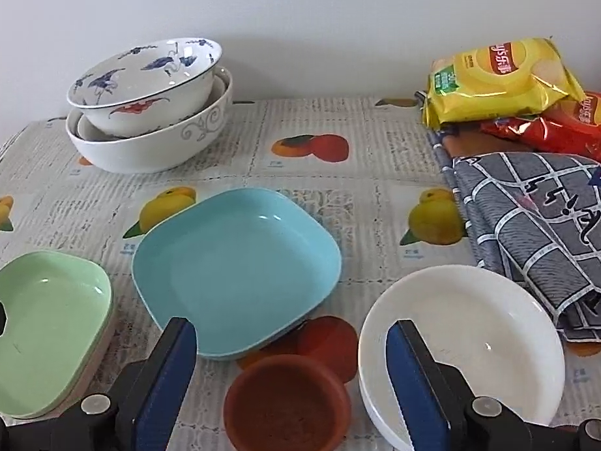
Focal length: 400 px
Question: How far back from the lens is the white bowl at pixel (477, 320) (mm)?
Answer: roughly 232 mm

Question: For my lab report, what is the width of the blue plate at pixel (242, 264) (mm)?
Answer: roughly 144 mm

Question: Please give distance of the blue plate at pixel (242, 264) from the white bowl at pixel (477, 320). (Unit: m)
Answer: roughly 0.182 m

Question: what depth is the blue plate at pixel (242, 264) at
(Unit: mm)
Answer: roughly 318 mm

